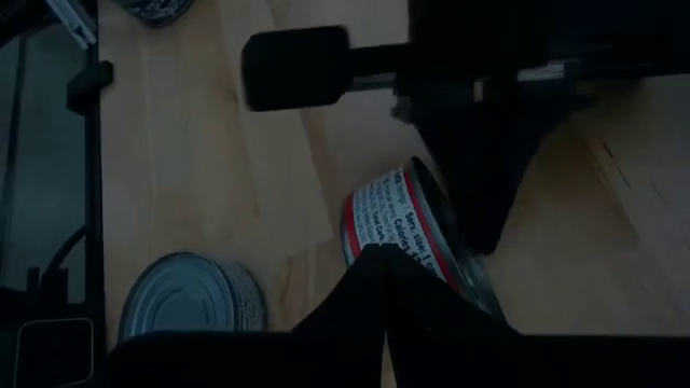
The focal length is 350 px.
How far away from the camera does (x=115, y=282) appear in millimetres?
269

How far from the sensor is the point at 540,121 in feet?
0.433

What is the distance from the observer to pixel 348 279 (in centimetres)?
7.7

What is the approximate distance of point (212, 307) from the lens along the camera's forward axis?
195 mm

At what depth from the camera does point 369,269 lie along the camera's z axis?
0.272 feet

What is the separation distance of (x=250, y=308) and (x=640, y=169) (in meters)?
0.211

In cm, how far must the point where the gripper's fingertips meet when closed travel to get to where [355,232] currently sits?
1.6

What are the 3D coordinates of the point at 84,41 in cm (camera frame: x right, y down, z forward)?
(-28.4, -16.7, 37.5)

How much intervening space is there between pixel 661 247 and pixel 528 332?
0.224 ft

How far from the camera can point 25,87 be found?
40.5 centimetres

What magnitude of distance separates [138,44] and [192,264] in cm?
26.1

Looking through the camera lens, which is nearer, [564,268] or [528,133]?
[528,133]

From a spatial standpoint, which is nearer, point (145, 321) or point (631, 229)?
point (631, 229)

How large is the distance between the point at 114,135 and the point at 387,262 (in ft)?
1.081

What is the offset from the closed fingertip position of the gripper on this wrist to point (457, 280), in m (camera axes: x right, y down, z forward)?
(0.021, 0.006, -0.007)

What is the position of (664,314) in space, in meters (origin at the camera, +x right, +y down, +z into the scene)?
(0.134, 0.050, 0.147)

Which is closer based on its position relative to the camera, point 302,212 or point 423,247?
point 423,247

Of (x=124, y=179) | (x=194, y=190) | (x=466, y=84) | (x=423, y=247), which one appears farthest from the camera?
(x=124, y=179)

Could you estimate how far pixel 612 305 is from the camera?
0.154 meters

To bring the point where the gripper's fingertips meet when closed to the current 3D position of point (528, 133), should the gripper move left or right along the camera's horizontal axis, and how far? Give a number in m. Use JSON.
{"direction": "right", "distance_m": 0.060}

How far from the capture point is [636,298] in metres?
0.152

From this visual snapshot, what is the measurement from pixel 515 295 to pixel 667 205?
3.06 inches

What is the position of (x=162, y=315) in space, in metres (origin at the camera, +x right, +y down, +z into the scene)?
(-0.110, 0.070, 0.207)

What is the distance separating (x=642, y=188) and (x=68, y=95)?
0.473 metres

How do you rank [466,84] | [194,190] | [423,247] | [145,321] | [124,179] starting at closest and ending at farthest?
[423,247]
[466,84]
[145,321]
[194,190]
[124,179]

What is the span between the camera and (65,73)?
1.249 feet

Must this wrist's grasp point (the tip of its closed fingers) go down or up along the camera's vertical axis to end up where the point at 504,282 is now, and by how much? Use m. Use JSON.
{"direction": "down", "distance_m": 0.024}
